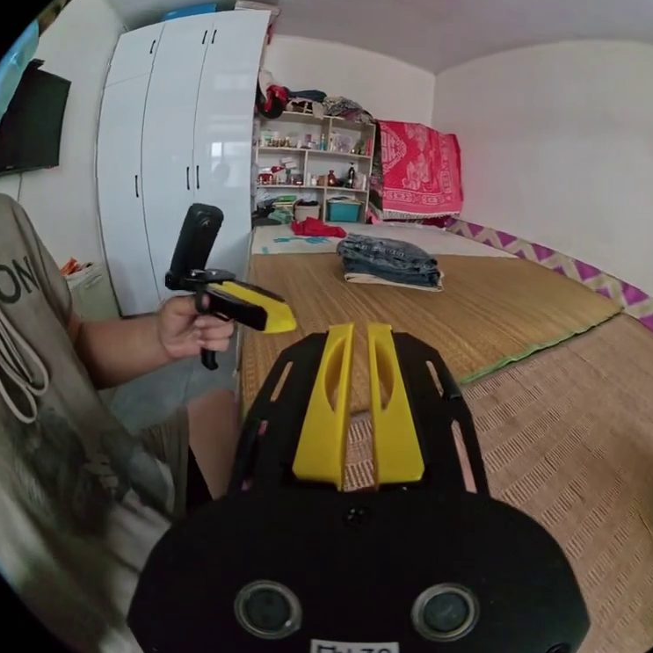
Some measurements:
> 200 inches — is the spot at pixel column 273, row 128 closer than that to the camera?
Yes.
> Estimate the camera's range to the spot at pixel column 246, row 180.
Approximately 214.9 centimetres.
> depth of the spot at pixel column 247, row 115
Its depth is about 182.9 centimetres.
